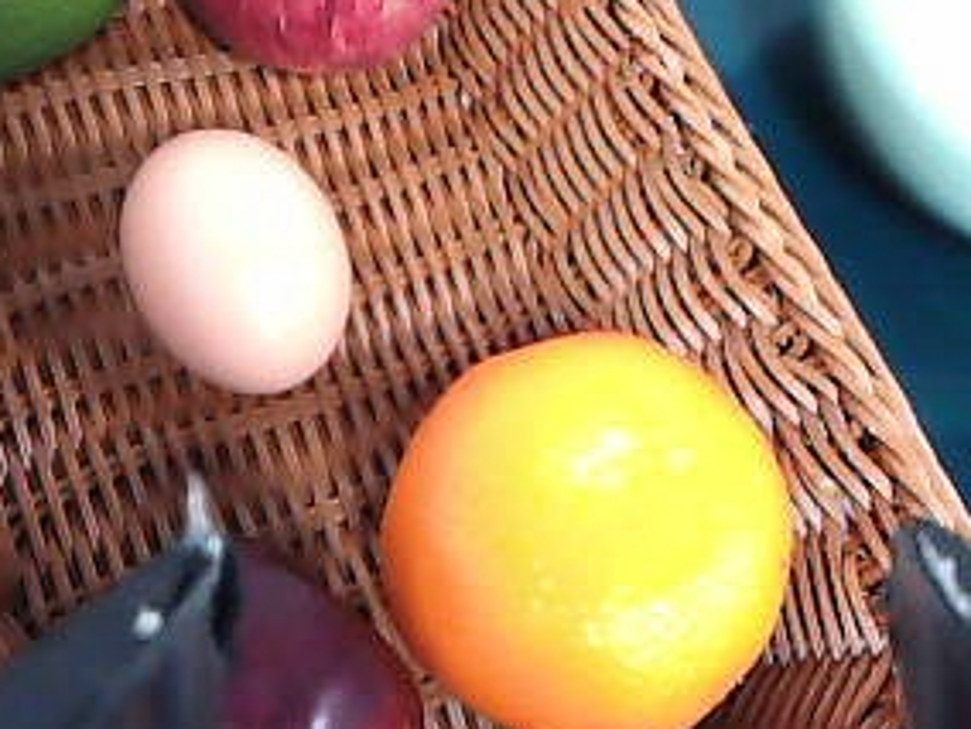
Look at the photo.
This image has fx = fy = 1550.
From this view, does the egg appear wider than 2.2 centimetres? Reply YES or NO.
YES
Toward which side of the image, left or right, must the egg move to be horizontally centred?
right
